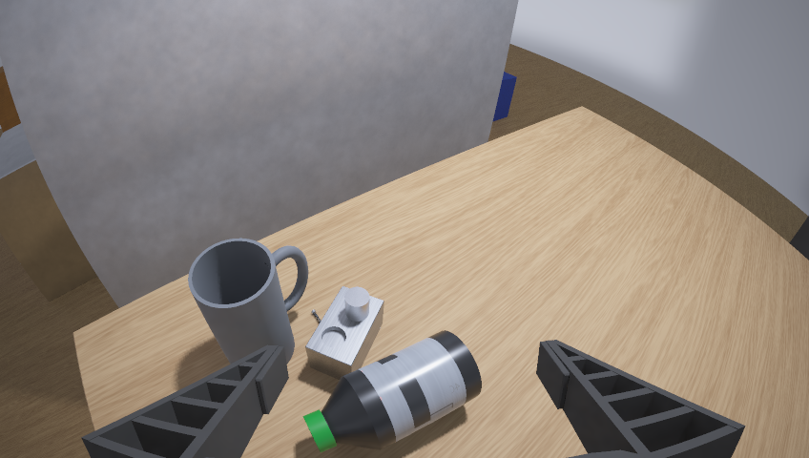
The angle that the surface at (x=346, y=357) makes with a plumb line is 89°.
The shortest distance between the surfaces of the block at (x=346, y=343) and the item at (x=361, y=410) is 0.5 centimetres.
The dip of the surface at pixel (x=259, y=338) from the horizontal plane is 90°.
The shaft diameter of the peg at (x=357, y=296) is 2.0 centimetres.
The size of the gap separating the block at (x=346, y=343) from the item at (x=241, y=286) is 2.0 centimetres.
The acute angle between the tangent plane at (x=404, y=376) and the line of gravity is 88°.
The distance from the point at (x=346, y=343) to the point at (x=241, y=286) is 10.4 centimetres.
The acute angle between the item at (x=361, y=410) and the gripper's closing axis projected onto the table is 30°.
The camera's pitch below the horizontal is 42°.
